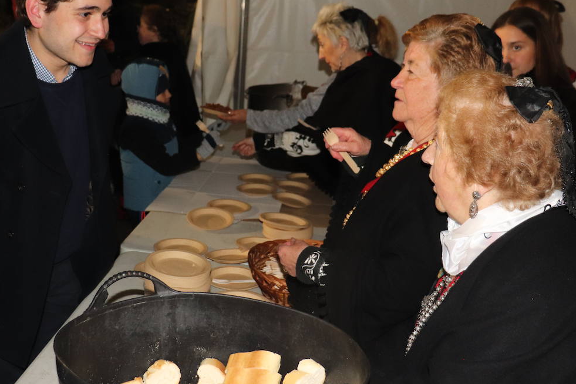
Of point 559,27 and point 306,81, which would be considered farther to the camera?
point 306,81

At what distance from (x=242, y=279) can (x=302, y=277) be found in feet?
1.62

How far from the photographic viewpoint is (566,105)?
2.66m

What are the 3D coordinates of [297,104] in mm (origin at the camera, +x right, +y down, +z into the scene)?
(65, -590, 3978)

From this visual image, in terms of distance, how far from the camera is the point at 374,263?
143 cm

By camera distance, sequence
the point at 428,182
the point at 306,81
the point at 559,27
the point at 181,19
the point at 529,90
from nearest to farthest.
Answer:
1. the point at 529,90
2. the point at 428,182
3. the point at 559,27
4. the point at 306,81
5. the point at 181,19

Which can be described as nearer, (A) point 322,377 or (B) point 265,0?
(A) point 322,377

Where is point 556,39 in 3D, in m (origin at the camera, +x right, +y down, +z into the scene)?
(1.26, -0.72, 2.87)

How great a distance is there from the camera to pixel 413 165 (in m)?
1.46

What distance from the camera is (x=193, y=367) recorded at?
1.19 metres

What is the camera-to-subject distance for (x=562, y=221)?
1.05m

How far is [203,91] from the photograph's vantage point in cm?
468

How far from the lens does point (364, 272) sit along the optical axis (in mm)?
1430

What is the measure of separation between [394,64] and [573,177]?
1.97m

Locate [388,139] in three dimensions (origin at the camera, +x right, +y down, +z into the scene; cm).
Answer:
(32, -17, 192)

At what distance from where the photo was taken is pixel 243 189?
9.87 ft

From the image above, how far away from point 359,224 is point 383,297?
0.70 ft

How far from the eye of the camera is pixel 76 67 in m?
1.76

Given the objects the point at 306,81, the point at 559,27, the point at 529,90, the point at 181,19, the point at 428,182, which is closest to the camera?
the point at 529,90

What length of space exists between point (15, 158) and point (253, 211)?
133 cm

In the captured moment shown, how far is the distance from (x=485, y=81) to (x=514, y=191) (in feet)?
0.67

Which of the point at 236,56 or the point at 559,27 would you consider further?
the point at 236,56

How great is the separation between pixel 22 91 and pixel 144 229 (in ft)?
3.12
